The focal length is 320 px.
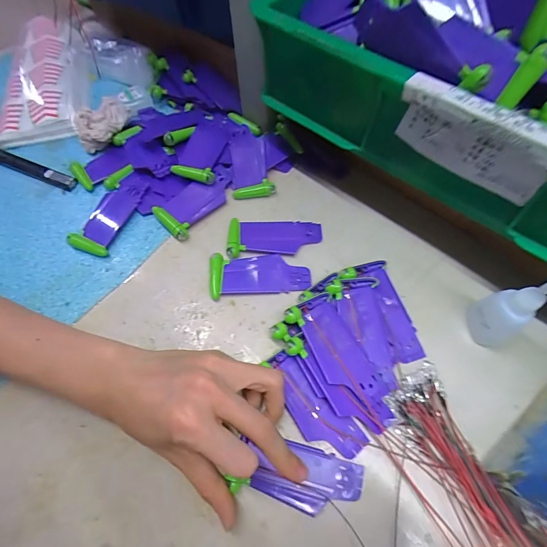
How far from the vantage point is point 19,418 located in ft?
0.80

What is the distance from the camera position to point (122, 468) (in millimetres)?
229

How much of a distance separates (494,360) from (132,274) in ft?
1.05

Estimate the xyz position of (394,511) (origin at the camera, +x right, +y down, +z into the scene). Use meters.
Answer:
(0.081, 0.158, 0.213)

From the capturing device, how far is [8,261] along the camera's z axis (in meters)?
0.30

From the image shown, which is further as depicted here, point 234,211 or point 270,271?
point 234,211

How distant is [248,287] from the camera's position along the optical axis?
28.7 centimetres

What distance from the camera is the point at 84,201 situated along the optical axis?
334 mm

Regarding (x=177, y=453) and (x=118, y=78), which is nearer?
(x=177, y=453)

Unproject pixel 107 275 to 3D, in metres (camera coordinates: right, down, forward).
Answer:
(-0.153, 0.002, 0.295)

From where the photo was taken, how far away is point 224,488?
210 millimetres

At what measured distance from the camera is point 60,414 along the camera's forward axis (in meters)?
0.24

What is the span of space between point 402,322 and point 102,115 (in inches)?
14.54

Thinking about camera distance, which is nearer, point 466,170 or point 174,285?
point 466,170

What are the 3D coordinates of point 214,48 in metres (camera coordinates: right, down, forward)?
(-0.066, -0.249, 0.355)

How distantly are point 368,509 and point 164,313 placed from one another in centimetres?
21.1

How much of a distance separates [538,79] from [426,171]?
0.281 ft

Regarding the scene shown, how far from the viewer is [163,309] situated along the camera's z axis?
0.932 ft

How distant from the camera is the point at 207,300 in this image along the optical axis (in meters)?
0.29

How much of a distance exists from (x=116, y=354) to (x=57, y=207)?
0.20 metres

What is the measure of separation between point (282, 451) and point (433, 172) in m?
0.24

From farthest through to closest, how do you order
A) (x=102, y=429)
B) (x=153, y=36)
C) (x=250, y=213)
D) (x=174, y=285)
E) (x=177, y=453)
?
(x=153, y=36)
(x=250, y=213)
(x=174, y=285)
(x=102, y=429)
(x=177, y=453)

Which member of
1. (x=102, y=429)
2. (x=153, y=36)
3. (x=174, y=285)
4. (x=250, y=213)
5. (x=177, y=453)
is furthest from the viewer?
(x=153, y=36)
